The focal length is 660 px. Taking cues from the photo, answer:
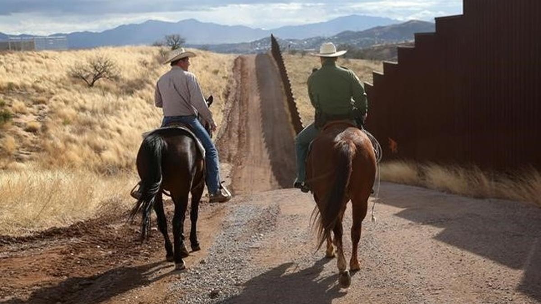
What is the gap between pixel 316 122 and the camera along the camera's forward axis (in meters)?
8.35

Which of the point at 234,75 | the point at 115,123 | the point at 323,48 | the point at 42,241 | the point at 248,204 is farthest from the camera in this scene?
the point at 234,75

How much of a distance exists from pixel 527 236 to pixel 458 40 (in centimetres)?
788

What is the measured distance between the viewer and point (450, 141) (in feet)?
54.1

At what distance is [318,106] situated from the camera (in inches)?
326

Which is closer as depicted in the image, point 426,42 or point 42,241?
point 42,241

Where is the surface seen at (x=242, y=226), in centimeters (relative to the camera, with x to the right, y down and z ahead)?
(-48, 126, 1110)

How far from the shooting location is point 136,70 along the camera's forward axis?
4866cm

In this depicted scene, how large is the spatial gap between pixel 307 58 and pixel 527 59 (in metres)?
55.5

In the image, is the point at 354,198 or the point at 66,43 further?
the point at 66,43

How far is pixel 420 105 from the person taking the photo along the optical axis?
17891 millimetres

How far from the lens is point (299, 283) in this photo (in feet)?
24.9

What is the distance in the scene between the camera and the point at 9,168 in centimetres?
2022

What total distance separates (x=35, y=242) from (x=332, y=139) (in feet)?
17.7

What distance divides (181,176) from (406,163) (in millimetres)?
11834

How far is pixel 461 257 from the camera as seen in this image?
8055 millimetres

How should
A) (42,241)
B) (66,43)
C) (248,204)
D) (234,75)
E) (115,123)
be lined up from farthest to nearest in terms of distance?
(66,43), (234,75), (115,123), (248,204), (42,241)

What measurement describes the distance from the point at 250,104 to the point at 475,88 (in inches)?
955

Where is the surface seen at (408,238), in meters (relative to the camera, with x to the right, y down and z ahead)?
(1.94, 1.21, 9.19)

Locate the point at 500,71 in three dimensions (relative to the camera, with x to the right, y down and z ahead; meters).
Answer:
(4.93, -1.72, 14.03)

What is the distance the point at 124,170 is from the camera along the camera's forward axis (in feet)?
69.0

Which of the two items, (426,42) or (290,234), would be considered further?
(426,42)

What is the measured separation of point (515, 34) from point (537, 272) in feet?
24.8
